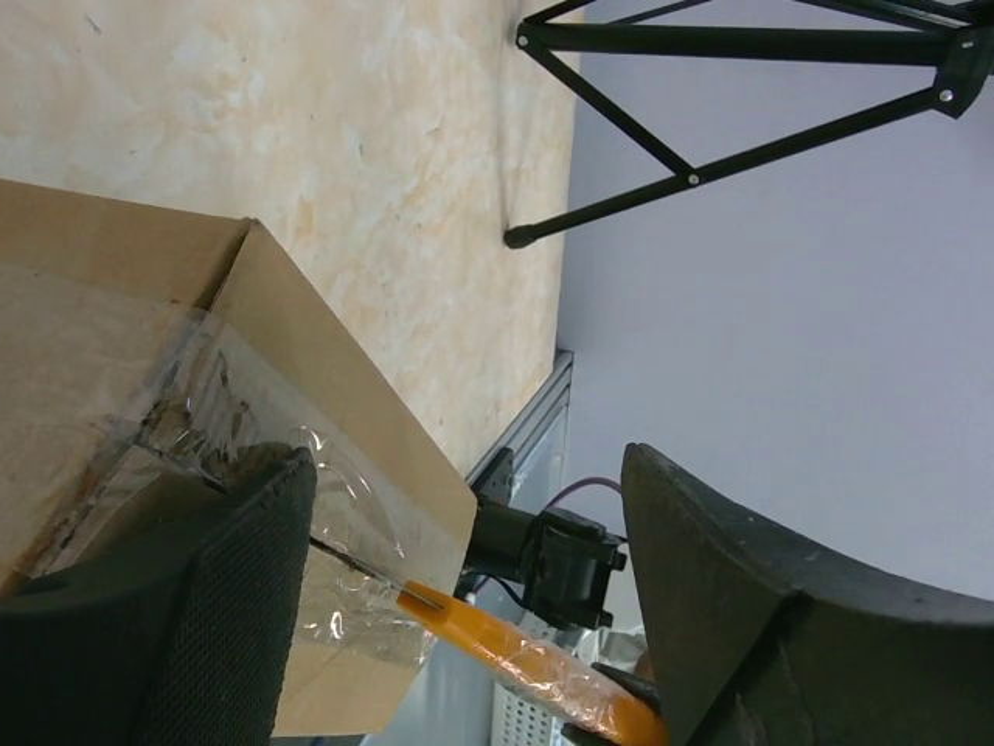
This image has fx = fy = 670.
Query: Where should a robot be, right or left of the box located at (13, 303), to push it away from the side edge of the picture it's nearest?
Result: left
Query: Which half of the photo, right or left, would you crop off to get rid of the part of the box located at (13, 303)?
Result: left
